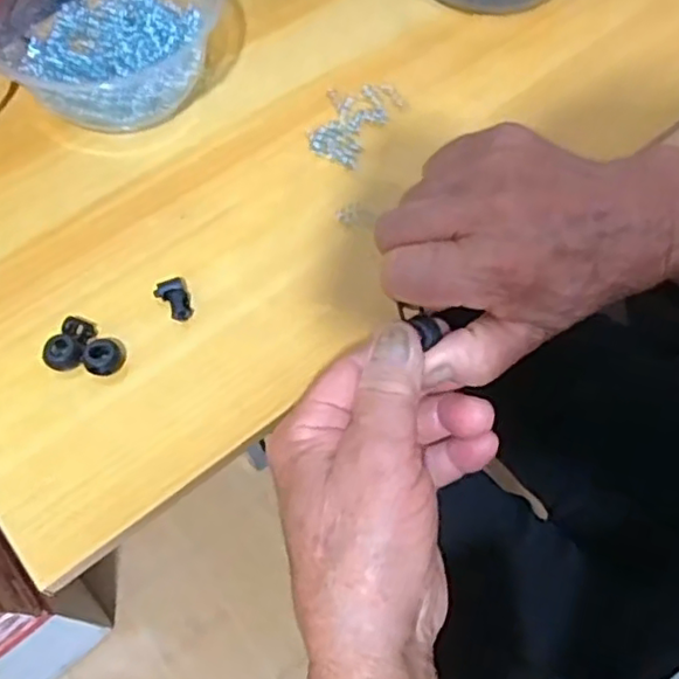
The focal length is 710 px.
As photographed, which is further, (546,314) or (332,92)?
(332,92)

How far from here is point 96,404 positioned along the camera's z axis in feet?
1.109

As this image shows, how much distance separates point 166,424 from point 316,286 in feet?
0.340

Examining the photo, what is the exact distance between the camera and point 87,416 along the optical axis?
0.335 metres

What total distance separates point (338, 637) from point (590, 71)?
14.46 inches

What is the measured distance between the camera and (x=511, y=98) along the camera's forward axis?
430mm

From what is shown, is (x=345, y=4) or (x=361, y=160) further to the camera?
(x=345, y=4)

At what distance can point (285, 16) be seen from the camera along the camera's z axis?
453 mm

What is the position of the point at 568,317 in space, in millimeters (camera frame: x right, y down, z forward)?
(88, -8, 272)

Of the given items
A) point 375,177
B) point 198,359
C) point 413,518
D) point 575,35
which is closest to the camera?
point 413,518

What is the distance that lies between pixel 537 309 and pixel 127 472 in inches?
7.59

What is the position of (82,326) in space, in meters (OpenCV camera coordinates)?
(-0.125, -0.006, 0.346)

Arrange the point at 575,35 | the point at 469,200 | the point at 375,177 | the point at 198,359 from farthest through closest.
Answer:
the point at 575,35
the point at 375,177
the point at 198,359
the point at 469,200

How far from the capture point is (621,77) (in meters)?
0.438

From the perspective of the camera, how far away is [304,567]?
0.788ft

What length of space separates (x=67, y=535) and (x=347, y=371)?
0.145 m

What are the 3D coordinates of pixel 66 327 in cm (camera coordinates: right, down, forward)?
(-13.3, -0.6, 34.5)

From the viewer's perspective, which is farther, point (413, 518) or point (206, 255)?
point (206, 255)

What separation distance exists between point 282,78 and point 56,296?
187mm

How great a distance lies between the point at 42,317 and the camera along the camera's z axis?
356mm

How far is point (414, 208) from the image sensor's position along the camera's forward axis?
276 millimetres

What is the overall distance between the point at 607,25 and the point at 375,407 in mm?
342

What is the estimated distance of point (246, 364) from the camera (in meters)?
0.353
